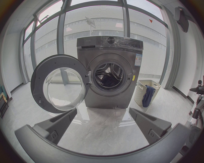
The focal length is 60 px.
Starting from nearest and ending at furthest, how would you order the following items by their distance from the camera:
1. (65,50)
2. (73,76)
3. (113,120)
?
(73,76), (113,120), (65,50)

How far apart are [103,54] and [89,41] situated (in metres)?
0.158

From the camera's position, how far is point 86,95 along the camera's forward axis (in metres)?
0.624

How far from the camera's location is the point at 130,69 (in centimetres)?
46.7

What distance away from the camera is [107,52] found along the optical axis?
41.4 cm

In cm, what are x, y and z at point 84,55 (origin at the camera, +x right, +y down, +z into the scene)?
(-15.4, -22.7, 43.6)

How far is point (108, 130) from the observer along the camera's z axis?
1.480 feet

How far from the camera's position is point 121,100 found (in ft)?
2.054

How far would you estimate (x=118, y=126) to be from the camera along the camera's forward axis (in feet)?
1.587

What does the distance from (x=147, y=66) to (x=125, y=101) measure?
1.228 meters

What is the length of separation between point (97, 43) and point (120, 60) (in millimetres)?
236

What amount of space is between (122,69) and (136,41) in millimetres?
279

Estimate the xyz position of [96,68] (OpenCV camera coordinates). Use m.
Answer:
(-0.053, -0.115, 0.486)

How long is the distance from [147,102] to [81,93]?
78.2 centimetres

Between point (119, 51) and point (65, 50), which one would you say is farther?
point (65, 50)

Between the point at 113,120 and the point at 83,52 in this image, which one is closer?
the point at 83,52

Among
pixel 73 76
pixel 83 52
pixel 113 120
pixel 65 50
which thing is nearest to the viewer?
pixel 73 76

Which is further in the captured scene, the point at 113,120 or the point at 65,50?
the point at 65,50

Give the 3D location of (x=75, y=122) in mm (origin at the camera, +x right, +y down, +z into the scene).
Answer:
(-311, 481, 511)

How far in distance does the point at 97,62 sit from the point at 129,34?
3.184ft

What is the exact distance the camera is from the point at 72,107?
35.0cm

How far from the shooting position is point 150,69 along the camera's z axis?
1.203 meters

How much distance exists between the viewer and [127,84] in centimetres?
53.1
